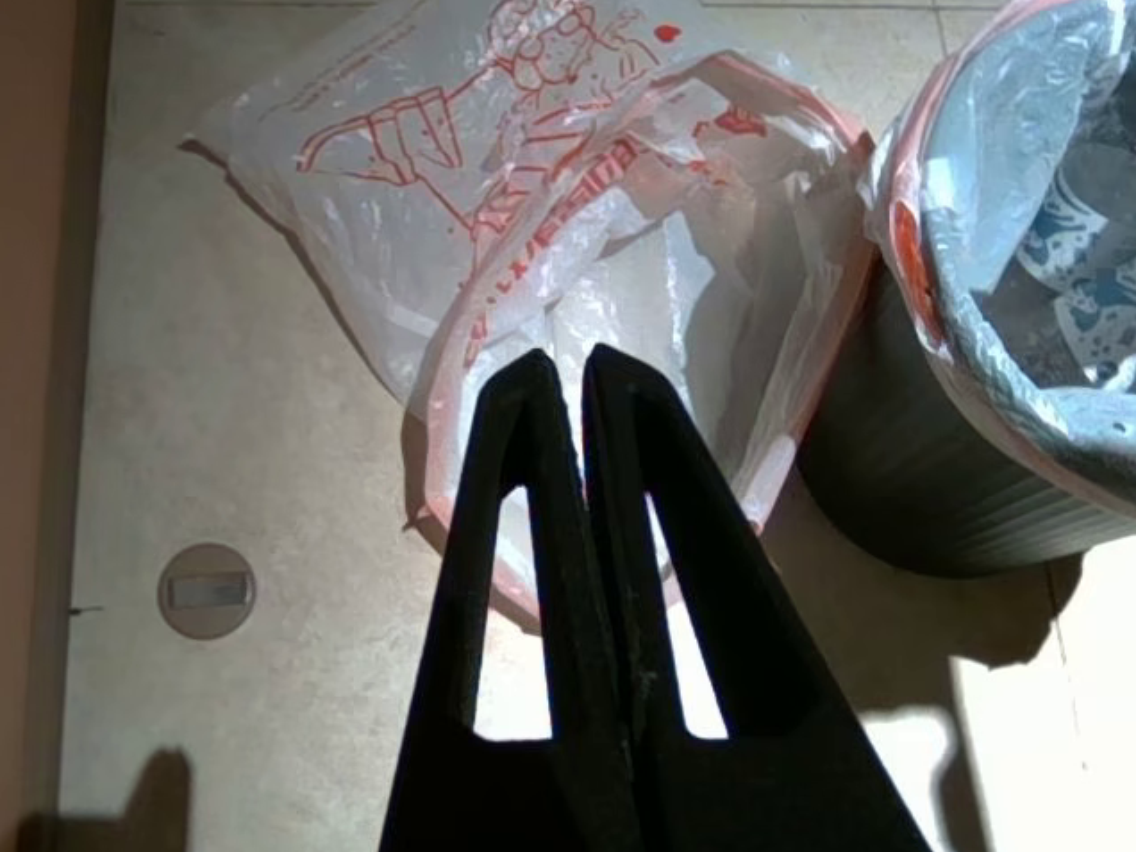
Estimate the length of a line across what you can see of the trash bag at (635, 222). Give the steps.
True size ≈ 32.6 cm
Endpoints: (380, 376), (827, 107)
Size in the image = √((827 − 380)² + (376 − 107)²) = 522 px
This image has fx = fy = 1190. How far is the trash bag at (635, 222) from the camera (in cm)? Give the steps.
Depth = focal length × true size / size in the image = 1190 × 32.6 / 522 = 74.3 cm
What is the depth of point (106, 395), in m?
0.794
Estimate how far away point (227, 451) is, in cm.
78.6
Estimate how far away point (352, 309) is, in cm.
79.9
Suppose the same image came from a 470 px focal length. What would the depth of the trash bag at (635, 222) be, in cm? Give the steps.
Depth = focal length × true size / size in the image = 470 × 32.6 / 522 = 29.4 cm
